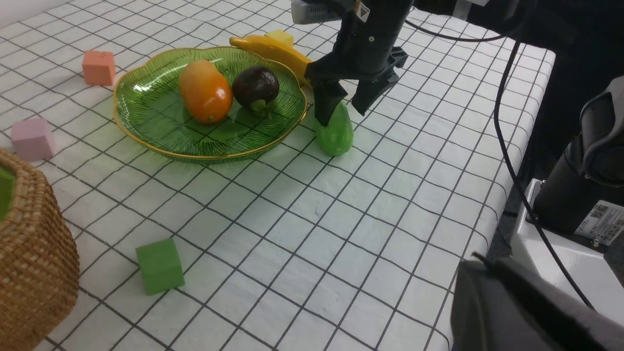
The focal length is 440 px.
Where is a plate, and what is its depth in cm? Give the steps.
Location: (154, 120)
Endpoints: (113, 109), (307, 100)
Apparent size = √((307 − 113)² + (109 − 100)²) = 194 px
True size ≈ 25.2 cm
Distance from the camera = focal length × true size / apparent size = 440 × 25.2 / 194 = 57.2 cm
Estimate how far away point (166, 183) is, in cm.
53.3
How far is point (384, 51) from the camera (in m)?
0.49
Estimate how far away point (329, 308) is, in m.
0.43
